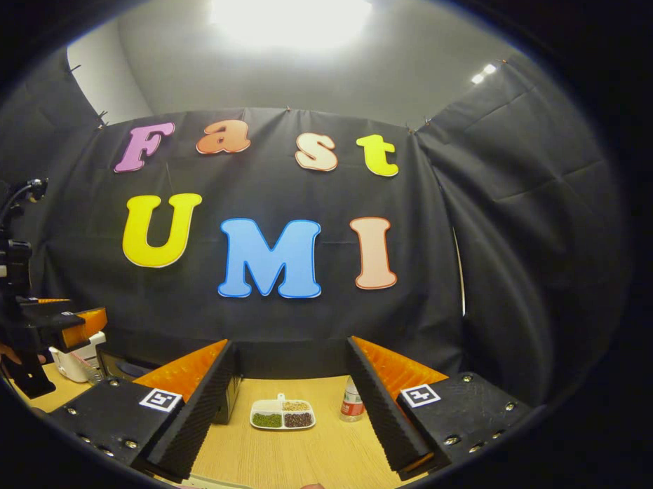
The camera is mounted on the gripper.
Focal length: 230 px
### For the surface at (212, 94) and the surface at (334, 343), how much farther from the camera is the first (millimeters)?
915 millimetres

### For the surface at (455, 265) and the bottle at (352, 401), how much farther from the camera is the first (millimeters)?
483 millimetres

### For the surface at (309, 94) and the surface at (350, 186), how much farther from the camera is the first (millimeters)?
917 millimetres

